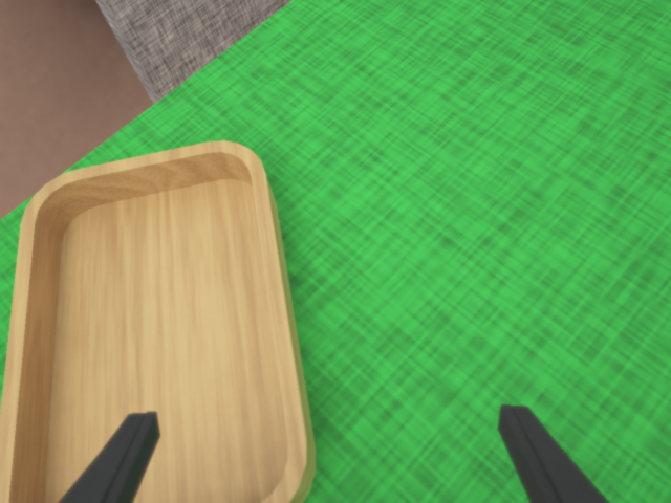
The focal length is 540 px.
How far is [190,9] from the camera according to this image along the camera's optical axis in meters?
1.183

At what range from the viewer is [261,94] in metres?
0.234

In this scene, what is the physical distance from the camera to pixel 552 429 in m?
0.161

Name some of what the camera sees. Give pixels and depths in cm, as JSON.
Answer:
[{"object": "tray", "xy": [156, 332], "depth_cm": 18.4}]

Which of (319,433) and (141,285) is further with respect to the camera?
(141,285)

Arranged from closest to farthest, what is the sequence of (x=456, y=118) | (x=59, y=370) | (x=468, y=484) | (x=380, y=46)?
(x=468, y=484) → (x=59, y=370) → (x=456, y=118) → (x=380, y=46)

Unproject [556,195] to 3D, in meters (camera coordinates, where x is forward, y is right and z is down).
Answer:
(0.197, 0.081, -0.021)

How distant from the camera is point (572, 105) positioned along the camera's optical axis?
0.708 feet

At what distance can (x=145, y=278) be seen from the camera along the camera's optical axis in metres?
0.194

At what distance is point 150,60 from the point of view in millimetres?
1186

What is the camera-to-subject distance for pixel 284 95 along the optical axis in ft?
0.763

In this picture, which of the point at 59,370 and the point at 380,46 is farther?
the point at 380,46

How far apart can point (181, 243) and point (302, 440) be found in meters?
0.090

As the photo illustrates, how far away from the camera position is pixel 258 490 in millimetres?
158

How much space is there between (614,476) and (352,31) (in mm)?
203

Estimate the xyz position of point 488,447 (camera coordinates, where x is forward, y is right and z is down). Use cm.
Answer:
(16.0, 4.5, 5.8)

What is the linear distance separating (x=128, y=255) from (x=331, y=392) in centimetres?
9.1

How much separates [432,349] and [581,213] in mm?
75
